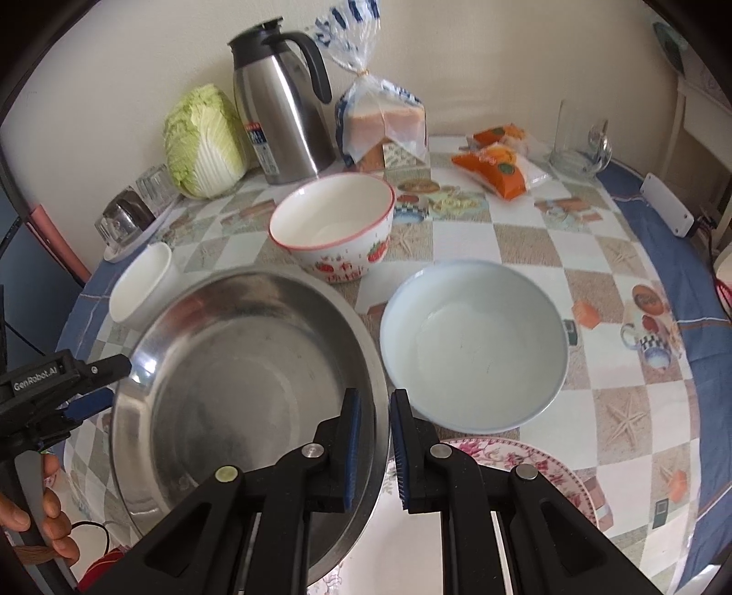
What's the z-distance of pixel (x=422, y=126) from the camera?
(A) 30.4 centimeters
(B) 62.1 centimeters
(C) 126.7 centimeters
A
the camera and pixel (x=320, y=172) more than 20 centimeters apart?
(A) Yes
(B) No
A
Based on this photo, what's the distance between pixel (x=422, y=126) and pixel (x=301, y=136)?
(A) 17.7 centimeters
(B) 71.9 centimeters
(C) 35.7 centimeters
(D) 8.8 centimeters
A
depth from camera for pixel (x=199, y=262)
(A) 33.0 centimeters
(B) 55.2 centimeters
A
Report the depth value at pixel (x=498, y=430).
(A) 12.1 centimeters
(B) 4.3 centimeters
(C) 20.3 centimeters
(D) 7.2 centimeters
A
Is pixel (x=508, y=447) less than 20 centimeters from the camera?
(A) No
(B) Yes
B
